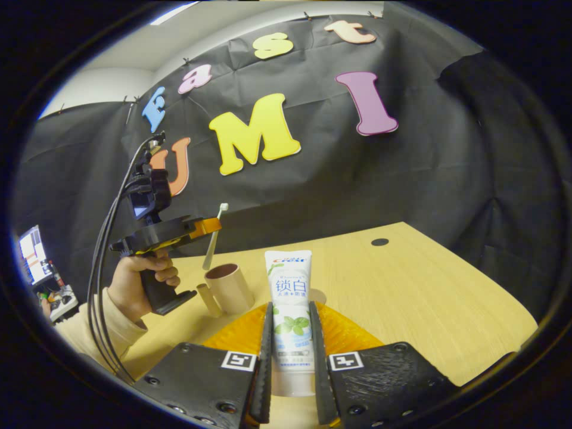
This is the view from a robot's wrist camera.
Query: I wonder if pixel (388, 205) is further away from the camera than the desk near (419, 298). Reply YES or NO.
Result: YES
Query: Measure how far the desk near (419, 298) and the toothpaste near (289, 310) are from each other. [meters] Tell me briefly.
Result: Best guess: 0.238 metres.
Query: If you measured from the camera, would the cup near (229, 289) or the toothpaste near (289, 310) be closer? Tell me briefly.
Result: The toothpaste is in front.
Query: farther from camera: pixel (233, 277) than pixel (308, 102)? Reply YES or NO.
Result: NO
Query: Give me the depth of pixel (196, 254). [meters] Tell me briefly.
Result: Somewhere near 0.826 metres.
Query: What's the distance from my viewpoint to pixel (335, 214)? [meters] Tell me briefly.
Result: 0.649 metres or so.
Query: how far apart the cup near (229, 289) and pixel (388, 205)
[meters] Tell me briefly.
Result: That's roughly 0.561 metres.
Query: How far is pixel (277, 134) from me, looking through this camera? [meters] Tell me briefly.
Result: 0.650 metres or so.
